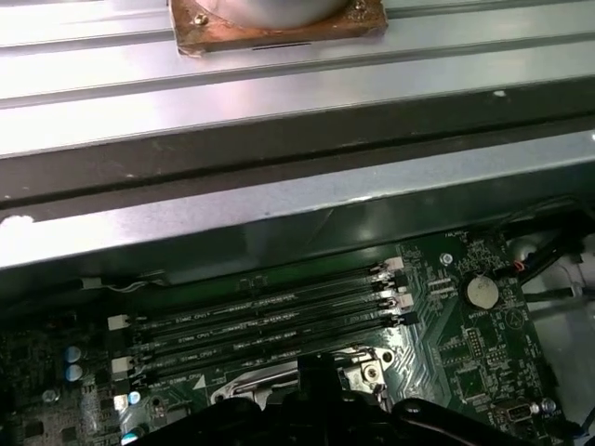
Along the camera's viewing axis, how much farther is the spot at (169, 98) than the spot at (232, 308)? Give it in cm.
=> 4.8
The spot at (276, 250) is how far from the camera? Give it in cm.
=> 16.7
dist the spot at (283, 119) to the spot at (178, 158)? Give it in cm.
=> 2.0
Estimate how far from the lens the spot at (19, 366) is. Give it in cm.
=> 18.6
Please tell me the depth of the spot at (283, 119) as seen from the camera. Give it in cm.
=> 6.8
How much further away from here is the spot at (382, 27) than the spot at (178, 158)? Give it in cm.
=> 21.3
